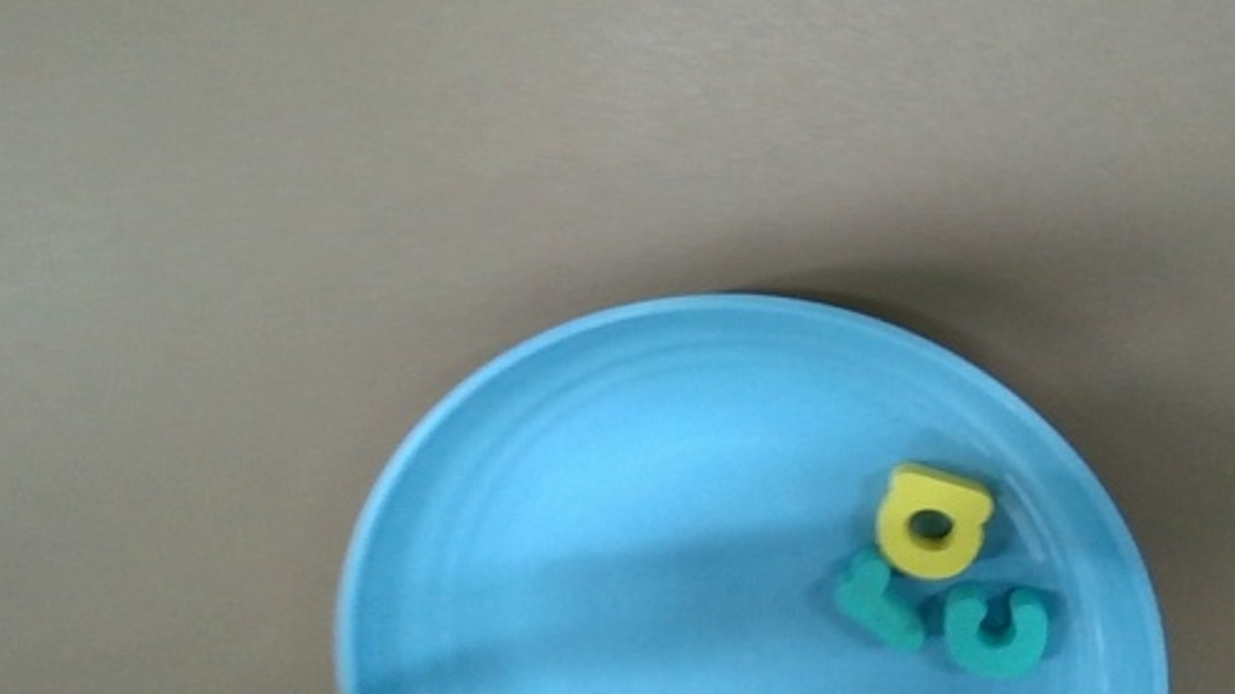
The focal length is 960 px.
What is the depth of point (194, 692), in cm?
27.5
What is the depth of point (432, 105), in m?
0.230
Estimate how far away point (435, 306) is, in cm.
24.1
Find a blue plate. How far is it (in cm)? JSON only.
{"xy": [601, 544], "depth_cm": 24.5}
